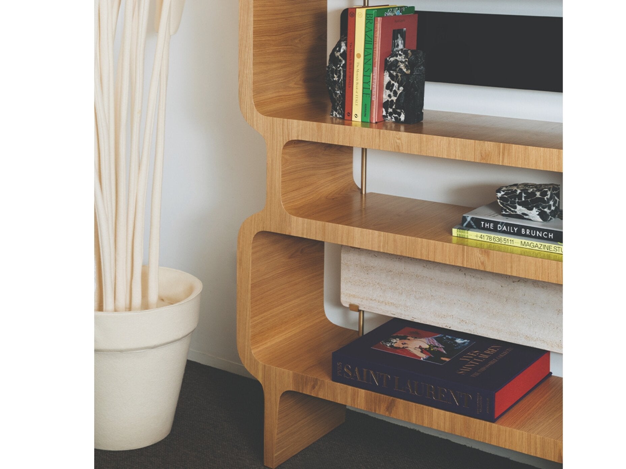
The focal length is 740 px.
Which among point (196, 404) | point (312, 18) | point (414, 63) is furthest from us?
point (196, 404)

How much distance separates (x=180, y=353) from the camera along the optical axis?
1.81 meters

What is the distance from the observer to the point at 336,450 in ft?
6.08

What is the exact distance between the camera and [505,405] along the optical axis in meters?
1.44

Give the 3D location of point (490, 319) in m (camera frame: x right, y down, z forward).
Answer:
(0.40, 0.19, 1.65)

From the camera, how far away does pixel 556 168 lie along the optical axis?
123cm

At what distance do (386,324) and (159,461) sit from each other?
0.64m

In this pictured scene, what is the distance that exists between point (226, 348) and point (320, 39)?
1.01 meters

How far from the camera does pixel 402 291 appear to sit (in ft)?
5.82

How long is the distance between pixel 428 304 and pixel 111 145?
82 centimetres

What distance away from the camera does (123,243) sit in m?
1.74

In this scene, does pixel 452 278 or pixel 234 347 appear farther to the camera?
pixel 234 347

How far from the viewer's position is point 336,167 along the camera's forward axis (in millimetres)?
1826

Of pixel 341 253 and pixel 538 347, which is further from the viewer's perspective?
pixel 341 253

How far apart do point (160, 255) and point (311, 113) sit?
3.25 feet

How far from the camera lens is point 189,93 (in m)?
2.22

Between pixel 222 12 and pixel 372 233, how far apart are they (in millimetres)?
934

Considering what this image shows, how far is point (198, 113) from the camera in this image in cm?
221

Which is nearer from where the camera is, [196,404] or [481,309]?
[481,309]

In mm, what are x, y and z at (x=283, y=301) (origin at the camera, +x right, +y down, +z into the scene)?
(-75, 168, 1852)

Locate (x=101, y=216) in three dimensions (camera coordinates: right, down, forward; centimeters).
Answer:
(-47, -4, 166)

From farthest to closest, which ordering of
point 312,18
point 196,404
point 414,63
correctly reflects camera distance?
1. point 196,404
2. point 312,18
3. point 414,63

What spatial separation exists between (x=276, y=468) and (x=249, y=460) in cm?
7
